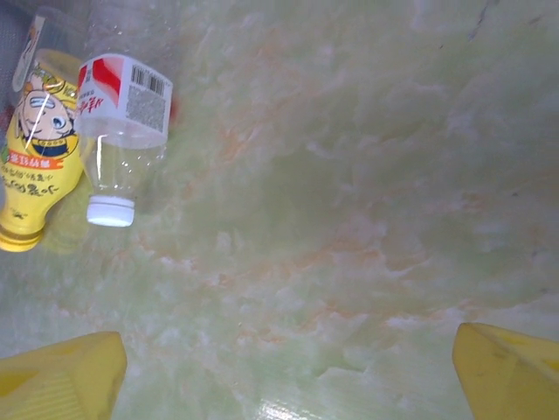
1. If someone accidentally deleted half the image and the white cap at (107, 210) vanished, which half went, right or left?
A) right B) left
B
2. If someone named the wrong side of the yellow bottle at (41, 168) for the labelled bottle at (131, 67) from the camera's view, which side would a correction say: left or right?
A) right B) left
A
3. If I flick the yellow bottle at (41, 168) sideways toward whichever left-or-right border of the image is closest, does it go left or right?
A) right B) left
B
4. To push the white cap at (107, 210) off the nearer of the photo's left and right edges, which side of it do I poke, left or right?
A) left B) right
B
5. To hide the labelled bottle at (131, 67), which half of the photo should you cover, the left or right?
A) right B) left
B
